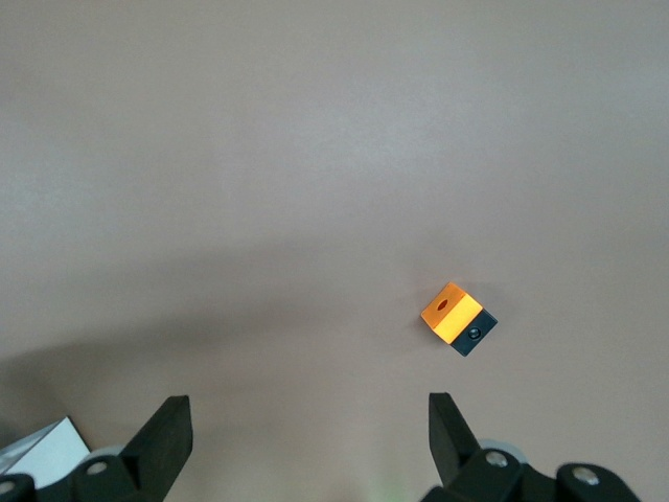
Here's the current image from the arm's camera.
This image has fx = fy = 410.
* **depth reading for pixel (606, 101):** 60.0 centimetres.
* **pixel (101, 442) depth value:** 65.5 centimetres.
* **pixel (397, 247) depth estimate:** 62.3 centimetres.
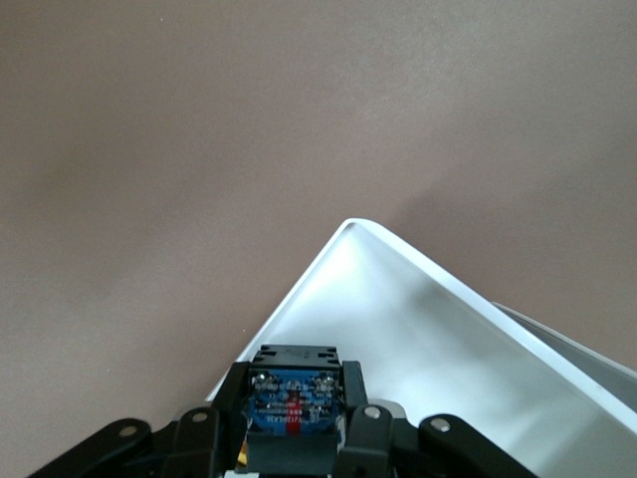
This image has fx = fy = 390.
* **depth reading for pixel (538, 277):** 25.1 centimetres.
* **pixel (41, 196) depth value:** 24.9 centimetres.
* **pixel (356, 312) depth estimate:** 24.8 centimetres.
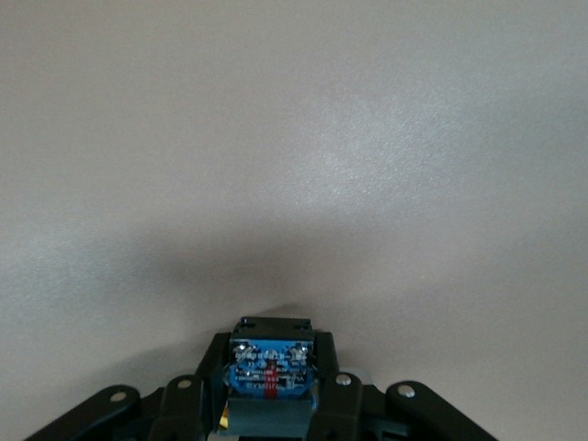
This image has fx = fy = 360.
* **depth reading for pixel (88, 173):** 15.7 centimetres.
* **pixel (333, 156) depth value:** 15.6 centimetres.
* **pixel (362, 90) depth estimate:** 15.5 centimetres.
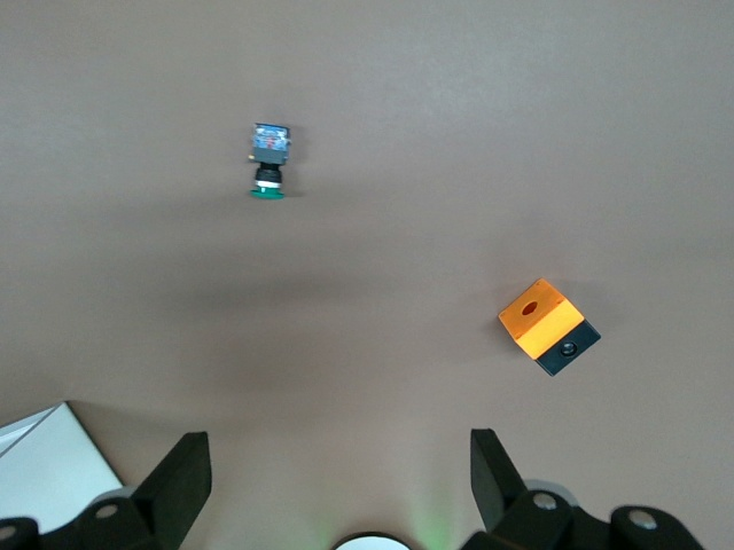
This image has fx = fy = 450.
* **depth reading for pixel (161, 180):** 50.6 centimetres.
* **pixel (533, 265) depth value:** 53.6 centimetres.
* **pixel (159, 520) depth estimate:** 11.6 centimetres.
